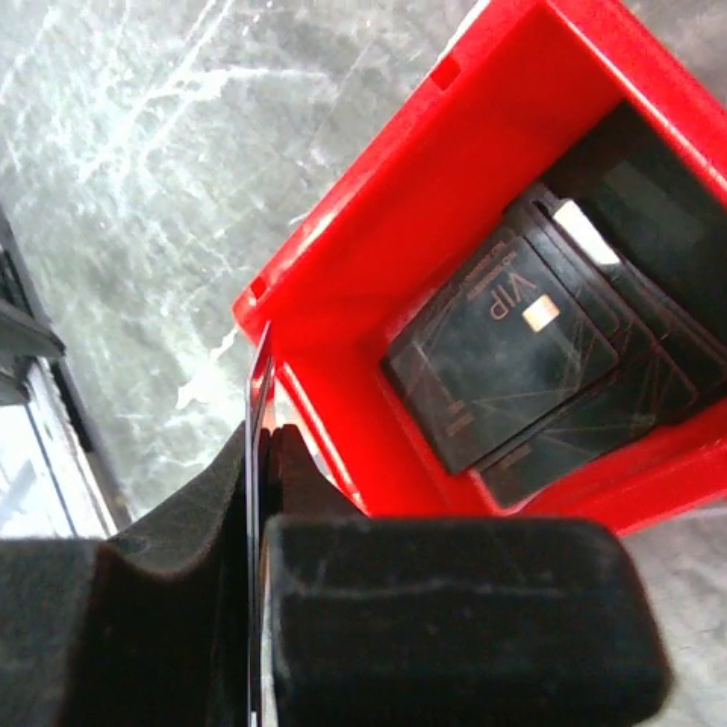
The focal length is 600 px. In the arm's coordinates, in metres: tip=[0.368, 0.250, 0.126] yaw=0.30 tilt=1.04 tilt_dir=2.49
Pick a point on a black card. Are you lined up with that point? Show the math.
Black card: pixel (511, 347)
Where the gripper would land if it went straight down: (477, 385)
Offset right in the picture ≈ 0.013 m
Offset up in the picture ≈ 0.015 m
Picture right, in the arm's axes = (cos(yaw), sin(yaw)) = (cos(0.30), sin(0.30)) = (0.955, 0.296)
Picture up, in the arm's axes = (-sin(yaw), cos(yaw)) = (-0.296, 0.955)
Move = offset right · picture right + offset up · picture up = 0.013 · (0.955, 0.296) + 0.015 · (-0.296, 0.955) = (0.008, 0.018) m
Goal = tip + move = (0.368, 0.250) + (0.008, 0.018) = (0.376, 0.268) m
Length of the move = √(0.008² + 0.018²) = 0.01970 m
Lined up (within 0.02 m)? 0.01970 < 0.02, so yes
